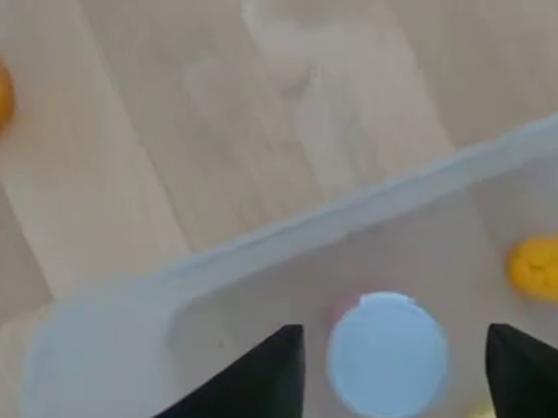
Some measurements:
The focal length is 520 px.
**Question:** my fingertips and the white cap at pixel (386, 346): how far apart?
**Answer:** about 3 millimetres

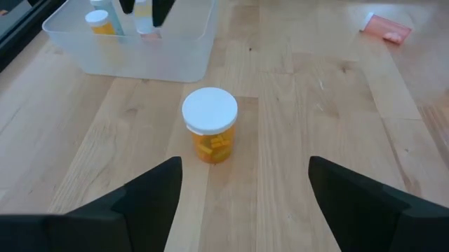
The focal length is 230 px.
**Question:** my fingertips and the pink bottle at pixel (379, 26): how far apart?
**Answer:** about 352 millimetres

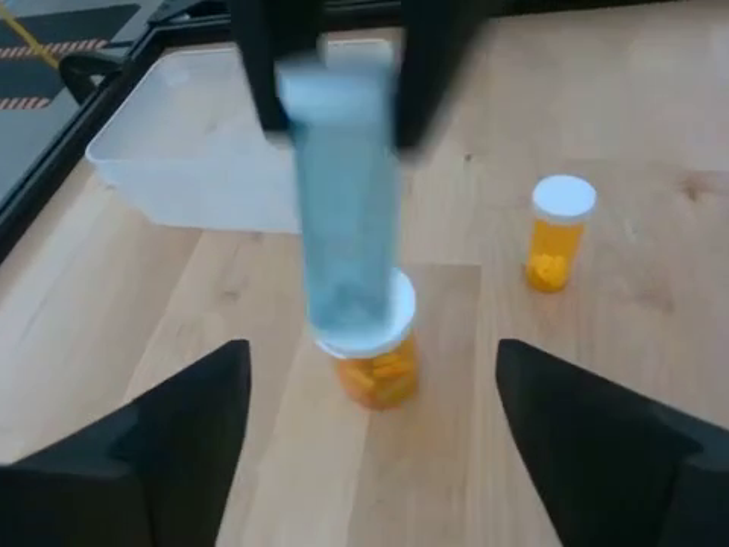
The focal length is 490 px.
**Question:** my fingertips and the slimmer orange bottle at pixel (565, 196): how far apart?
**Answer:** about 154 millimetres

